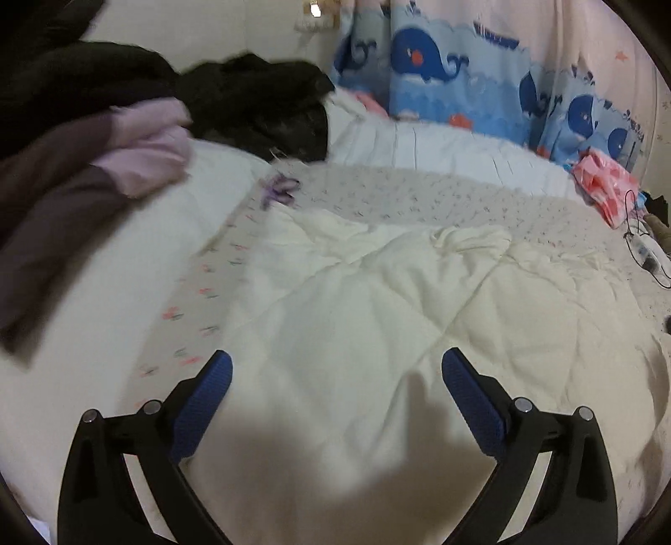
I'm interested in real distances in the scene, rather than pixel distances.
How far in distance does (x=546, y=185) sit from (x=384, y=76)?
2.212ft

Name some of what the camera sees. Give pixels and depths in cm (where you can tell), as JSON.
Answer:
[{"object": "whale-print curtain", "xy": [440, 84], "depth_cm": 69.7}, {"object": "large cream garment", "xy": [377, 302]}, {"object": "cherry-print bed sheet", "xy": [419, 196], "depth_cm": 45.9}]

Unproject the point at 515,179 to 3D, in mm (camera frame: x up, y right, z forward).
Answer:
(294, 520, 575)

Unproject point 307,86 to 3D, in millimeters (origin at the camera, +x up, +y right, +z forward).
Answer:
(490, -74, 515)

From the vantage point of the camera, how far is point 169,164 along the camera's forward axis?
9.33 inches

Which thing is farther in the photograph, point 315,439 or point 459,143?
point 459,143

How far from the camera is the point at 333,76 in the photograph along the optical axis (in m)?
0.794

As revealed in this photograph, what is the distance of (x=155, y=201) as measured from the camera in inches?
9.37

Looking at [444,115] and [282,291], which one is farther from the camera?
[444,115]

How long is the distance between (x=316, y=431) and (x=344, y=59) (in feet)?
3.711

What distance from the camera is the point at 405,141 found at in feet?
2.102

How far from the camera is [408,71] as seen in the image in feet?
2.226

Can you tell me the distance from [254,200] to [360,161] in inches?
12.35

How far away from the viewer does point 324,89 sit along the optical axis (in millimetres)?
566

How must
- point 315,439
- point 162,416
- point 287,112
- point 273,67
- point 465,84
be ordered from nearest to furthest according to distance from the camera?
point 162,416 < point 315,439 < point 273,67 < point 287,112 < point 465,84

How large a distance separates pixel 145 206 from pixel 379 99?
36.07 inches

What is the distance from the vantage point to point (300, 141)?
547 millimetres

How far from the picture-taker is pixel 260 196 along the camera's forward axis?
40.5 cm
